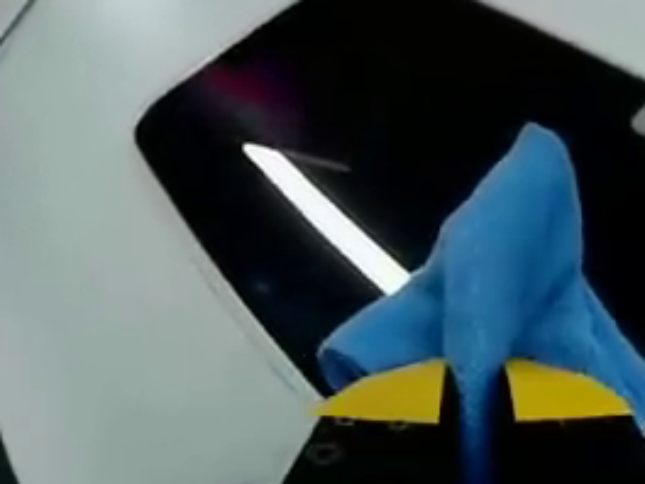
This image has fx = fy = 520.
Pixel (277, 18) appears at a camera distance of 0.243 meters.
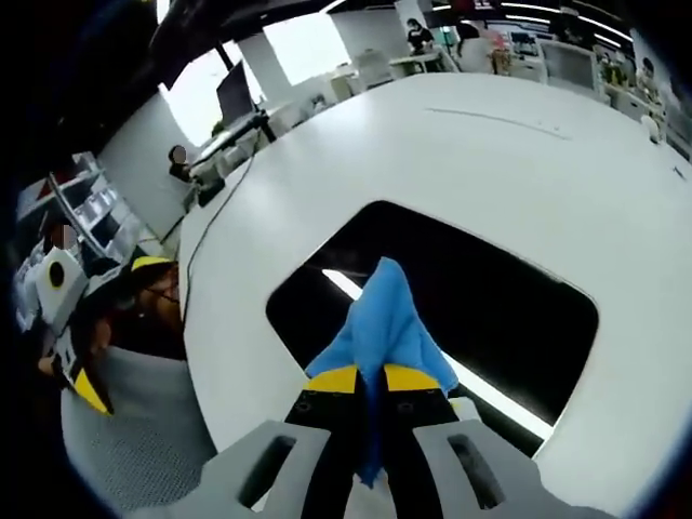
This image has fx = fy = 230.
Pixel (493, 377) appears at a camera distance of 0.101 meters.
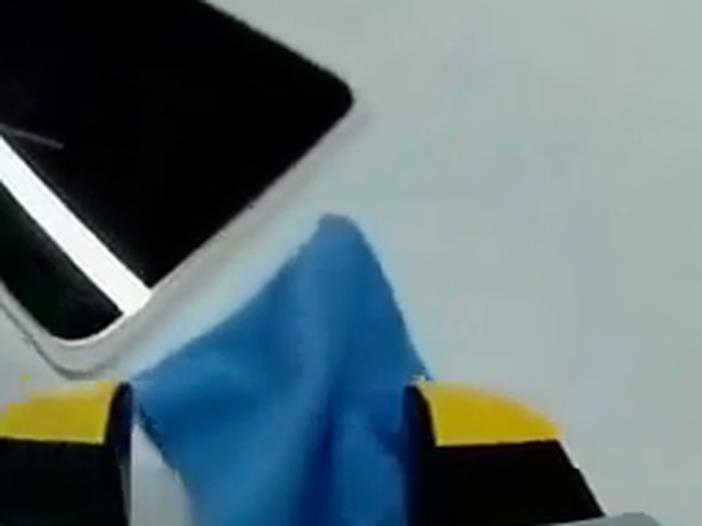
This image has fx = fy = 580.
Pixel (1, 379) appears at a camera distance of 0.164 meters.
